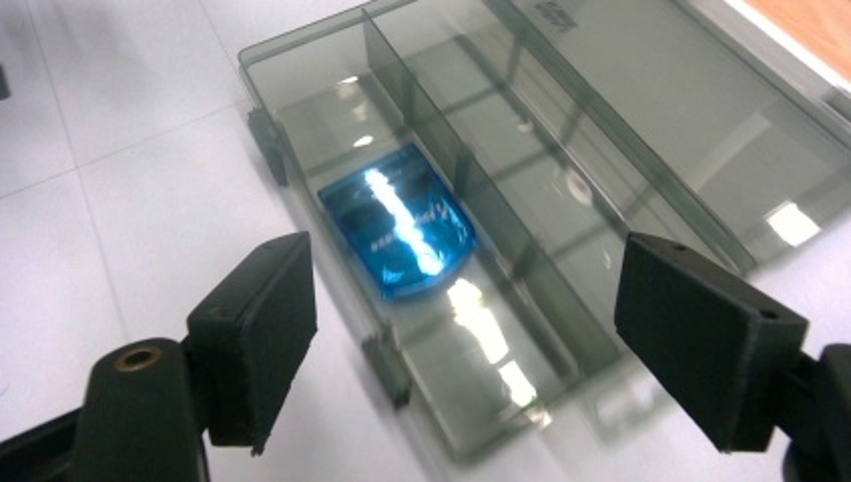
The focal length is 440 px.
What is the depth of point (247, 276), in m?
0.078
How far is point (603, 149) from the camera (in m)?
0.225
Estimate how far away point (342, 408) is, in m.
0.175
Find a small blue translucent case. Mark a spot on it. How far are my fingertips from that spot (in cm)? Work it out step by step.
Where the fingertips would meet: at (459, 266), depth ≈ 11.2 cm
Small blue translucent case: at (392, 205), depth ≈ 19.8 cm
Ahead = object depth - fingertip depth = 19.8 - 11.2 = 8.6 cm
Right of the fingertips ≈ -2.3 cm
Down from the fingertips ≈ -2.2 cm
Distance = sqrt(ahead^2 + right^2 + down^2) = sqrt(8.6^2 + (-2.3)^2 + (-2.2)^2) = 9.2 cm
